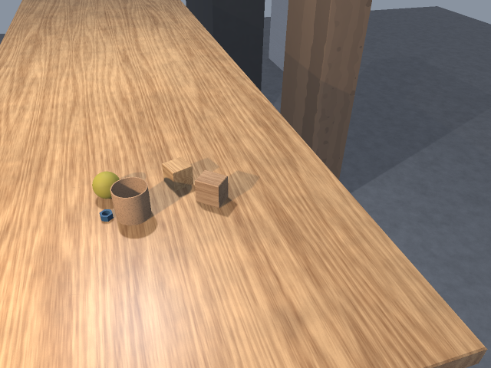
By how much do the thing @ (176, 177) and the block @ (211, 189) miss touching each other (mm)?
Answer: 27
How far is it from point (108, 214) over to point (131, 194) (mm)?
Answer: 41
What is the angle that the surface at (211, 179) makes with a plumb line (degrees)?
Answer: 90
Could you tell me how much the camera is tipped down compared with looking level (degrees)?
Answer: 36
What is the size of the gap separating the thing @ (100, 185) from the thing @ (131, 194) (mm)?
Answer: 17
